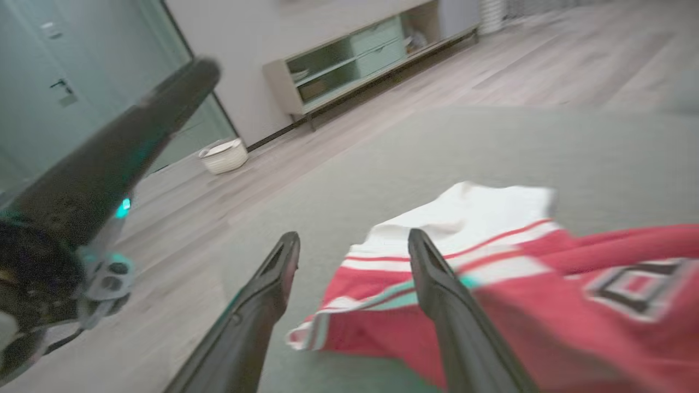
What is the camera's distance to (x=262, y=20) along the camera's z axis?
5.882ft

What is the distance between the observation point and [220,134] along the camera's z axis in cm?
212.6

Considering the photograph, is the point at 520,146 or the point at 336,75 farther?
the point at 336,75

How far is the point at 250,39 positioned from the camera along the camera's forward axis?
1.805 m

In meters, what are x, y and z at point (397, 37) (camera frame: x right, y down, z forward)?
(0.360, -1.386, 2.038)

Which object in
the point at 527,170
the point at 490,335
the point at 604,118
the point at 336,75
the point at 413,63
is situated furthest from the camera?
the point at 413,63

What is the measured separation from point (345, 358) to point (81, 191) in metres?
0.172

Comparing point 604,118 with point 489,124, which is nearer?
point 604,118

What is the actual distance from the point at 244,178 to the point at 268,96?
72.9 centimetres

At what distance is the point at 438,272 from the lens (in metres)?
0.085

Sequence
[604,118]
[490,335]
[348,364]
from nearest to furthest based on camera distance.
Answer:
[490,335]
[348,364]
[604,118]

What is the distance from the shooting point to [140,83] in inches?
74.42

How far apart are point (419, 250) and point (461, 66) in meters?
2.475

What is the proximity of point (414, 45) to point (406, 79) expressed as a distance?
1.127 ft

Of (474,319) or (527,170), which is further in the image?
(527,170)

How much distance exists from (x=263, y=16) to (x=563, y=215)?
222.2 cm

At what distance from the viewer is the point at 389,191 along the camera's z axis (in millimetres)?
313

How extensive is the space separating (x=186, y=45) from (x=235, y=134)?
61.0 cm

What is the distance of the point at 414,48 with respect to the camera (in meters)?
2.351

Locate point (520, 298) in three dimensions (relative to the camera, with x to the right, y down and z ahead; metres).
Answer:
(0.088, 0.041, 0.137)

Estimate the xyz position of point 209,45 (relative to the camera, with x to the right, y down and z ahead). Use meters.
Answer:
(-0.915, -1.124, 1.716)

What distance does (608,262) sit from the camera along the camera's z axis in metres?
0.134

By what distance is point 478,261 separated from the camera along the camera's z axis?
176 millimetres
